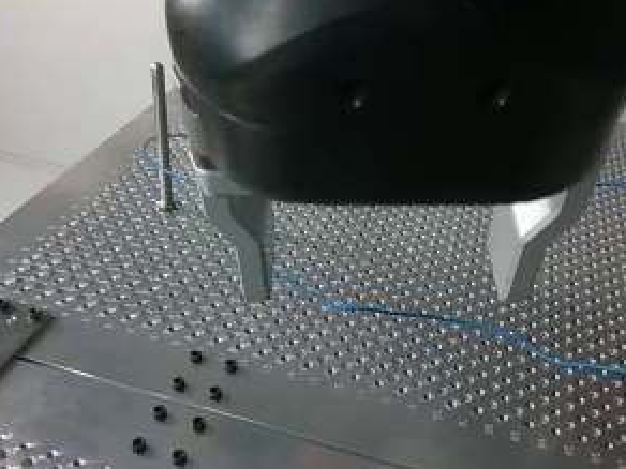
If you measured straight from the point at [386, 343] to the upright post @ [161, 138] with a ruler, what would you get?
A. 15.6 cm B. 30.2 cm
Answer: B. 30.2 cm
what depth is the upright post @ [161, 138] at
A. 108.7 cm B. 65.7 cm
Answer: B. 65.7 cm
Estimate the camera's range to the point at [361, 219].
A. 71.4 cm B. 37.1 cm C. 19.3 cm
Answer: A. 71.4 cm
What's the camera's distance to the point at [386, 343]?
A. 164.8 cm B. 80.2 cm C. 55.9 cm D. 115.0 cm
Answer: C. 55.9 cm
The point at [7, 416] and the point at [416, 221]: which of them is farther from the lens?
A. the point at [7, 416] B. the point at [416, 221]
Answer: B. the point at [416, 221]
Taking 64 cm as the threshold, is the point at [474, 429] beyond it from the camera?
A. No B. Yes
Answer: A. No
